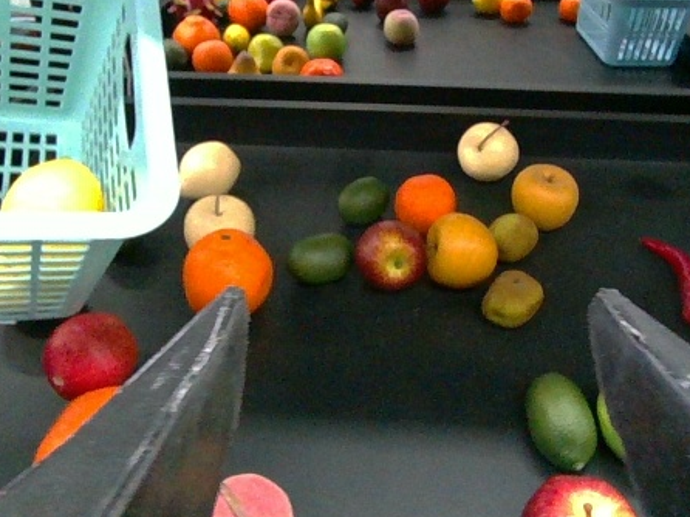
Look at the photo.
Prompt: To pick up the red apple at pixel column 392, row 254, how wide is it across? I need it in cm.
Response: The red apple at pixel column 392, row 254: about 7.8 cm.

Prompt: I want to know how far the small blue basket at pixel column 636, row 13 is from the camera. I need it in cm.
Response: Somewhere near 131.4 cm.

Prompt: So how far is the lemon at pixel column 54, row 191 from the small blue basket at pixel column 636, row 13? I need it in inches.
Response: Approximately 48.9 in.

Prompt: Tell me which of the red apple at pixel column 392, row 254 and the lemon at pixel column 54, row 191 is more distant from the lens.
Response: The red apple is the farther one.

